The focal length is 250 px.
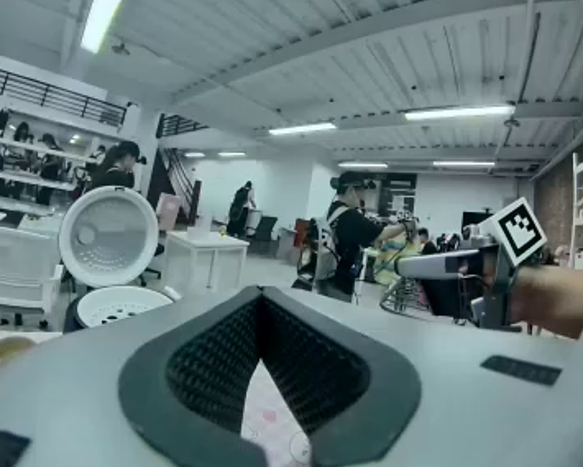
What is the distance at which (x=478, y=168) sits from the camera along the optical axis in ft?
13.752

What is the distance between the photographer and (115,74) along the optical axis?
2.718 meters

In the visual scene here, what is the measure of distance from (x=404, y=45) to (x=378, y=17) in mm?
488

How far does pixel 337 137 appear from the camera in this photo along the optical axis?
4.499 metres

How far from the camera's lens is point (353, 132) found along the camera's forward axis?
4.190 m

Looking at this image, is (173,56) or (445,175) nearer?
(173,56)

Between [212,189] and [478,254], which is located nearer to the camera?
[478,254]

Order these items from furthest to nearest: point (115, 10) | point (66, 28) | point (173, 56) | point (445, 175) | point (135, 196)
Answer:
point (445, 175)
point (173, 56)
point (66, 28)
point (115, 10)
point (135, 196)

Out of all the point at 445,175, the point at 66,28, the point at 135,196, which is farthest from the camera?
the point at 445,175

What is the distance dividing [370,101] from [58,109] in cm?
497.2

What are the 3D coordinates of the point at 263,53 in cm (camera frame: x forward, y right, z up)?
(224.9, -26.4, 195.8)

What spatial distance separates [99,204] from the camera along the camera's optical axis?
0.514 meters

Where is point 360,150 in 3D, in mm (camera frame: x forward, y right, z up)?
(5015, 1491, 1686)

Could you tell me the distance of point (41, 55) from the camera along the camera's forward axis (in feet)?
5.917

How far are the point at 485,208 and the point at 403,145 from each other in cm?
201.2

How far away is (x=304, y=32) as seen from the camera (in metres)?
1.837

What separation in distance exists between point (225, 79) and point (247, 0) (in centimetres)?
134.2

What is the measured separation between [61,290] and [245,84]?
3333 mm

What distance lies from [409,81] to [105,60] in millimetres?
4080

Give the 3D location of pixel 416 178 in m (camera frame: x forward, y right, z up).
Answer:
(4.840, 2.571, 1.017)

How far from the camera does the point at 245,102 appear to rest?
3374 millimetres

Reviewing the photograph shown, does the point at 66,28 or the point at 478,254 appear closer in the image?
the point at 478,254

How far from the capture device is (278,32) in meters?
1.856
